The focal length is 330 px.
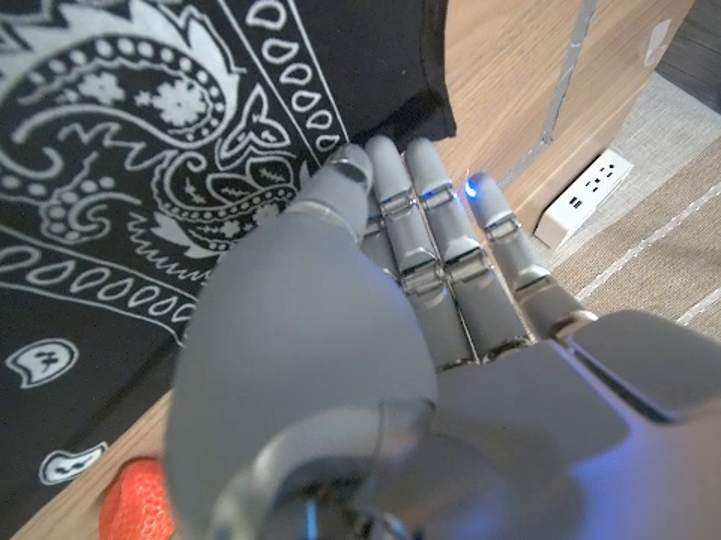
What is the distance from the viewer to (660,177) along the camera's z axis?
0.516m

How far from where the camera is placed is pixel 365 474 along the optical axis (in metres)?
0.054

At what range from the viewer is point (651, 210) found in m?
0.512

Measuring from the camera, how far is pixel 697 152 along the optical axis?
1.670ft

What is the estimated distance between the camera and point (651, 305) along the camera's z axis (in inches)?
19.31

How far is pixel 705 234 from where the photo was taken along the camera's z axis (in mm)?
484

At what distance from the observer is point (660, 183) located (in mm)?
515

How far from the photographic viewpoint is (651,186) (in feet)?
1.696
